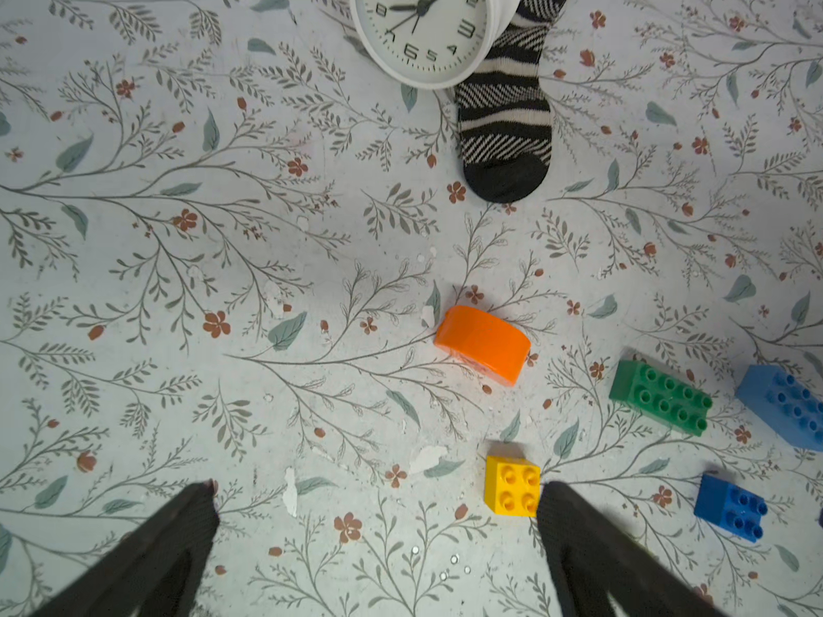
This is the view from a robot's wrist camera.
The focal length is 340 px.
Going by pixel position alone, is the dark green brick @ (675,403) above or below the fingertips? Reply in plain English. The dark green brick @ (675,403) appears above the fingertips in the shot.
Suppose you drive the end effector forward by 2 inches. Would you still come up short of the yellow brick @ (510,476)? Yes.
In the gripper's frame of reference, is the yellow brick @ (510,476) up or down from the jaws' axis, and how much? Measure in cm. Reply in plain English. The up/down offset of the yellow brick @ (510,476) from the tool axis, in the tool frame, is 11.9 centimetres down.
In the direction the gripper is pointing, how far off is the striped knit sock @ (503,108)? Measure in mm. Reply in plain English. In the gripper's forward direction, the gap from the tips to the striped knit sock @ (503,108) measures 257 millimetres.
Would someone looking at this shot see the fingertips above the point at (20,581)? Yes.
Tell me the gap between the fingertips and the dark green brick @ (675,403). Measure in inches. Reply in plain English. The dark green brick @ (675,403) sits 10.7 inches from the gripper's fingertips.
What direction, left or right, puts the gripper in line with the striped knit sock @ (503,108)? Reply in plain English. The side of the gripper that the striped knit sock @ (503,108) is on is the right.
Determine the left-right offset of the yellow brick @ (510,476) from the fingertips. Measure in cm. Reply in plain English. The side offset from the fingertips to the yellow brick @ (510,476) works out to 8.7 centimetres right.
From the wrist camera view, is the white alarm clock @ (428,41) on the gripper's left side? No.
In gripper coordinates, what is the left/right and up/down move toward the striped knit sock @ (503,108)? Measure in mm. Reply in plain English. The in-plane displacement from the gripper axis to the striped knit sock @ (503,108) amounts to 96 millimetres right and 96 millimetres up.
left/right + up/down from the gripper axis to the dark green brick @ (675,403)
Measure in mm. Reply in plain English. To line the gripper up with the dark green brick @ (675,403) in its own frame, it should move 216 millimetres right and 89 millimetres down.
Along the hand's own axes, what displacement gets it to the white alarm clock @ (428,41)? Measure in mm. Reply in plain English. In gripper coordinates, the offset from the fingertips to the white alarm clock @ (428,41) is 30 millimetres right, 135 millimetres up and 236 millimetres forward.
